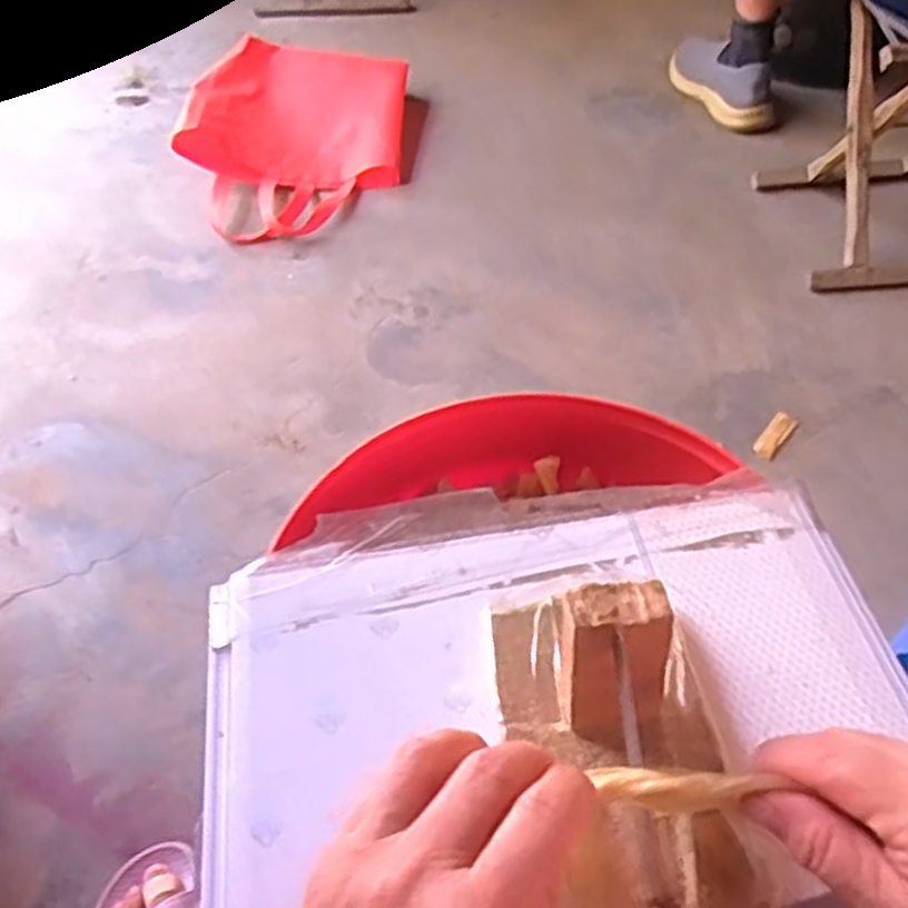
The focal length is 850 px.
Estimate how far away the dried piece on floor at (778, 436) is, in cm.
94.0
